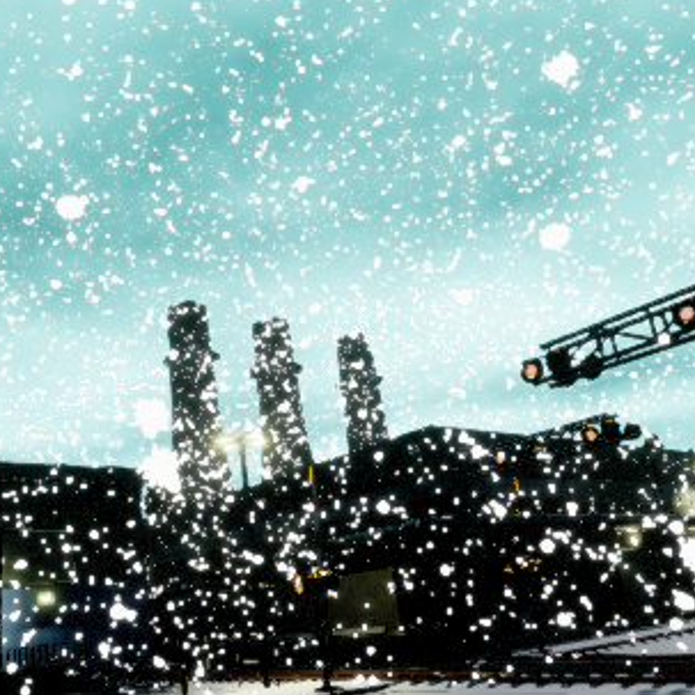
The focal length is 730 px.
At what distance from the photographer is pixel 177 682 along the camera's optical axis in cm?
3514

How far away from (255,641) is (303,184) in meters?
34.8

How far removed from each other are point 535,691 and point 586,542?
77.2ft

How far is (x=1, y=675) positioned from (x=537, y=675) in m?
16.9

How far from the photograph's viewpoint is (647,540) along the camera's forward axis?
4909 centimetres

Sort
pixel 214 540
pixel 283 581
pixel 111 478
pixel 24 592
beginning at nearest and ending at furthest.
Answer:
pixel 24 592, pixel 111 478, pixel 283 581, pixel 214 540

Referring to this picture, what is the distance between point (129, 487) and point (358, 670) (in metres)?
14.7

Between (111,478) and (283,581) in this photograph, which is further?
(283,581)

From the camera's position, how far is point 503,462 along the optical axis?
3266cm

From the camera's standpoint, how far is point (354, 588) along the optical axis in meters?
33.9

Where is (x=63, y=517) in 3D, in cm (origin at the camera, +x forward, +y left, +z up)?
(3394, 1413, -854)

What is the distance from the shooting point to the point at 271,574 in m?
45.5

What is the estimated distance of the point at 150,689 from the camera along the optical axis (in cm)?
3308

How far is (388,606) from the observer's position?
32.3 m

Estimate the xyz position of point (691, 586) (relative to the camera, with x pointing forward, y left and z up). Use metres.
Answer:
(50.26, -21.16, -15.52)

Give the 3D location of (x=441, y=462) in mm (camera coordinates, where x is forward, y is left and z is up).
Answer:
(37574, -4302, -5957)

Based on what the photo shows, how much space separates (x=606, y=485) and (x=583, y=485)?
2.60 meters

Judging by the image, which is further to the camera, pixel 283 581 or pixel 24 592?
pixel 283 581

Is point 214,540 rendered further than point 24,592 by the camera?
Yes

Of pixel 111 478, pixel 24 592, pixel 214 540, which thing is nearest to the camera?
pixel 24 592

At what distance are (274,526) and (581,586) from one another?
58.3ft

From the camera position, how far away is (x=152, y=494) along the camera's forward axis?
6175 cm

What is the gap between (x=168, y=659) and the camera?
1879 inches
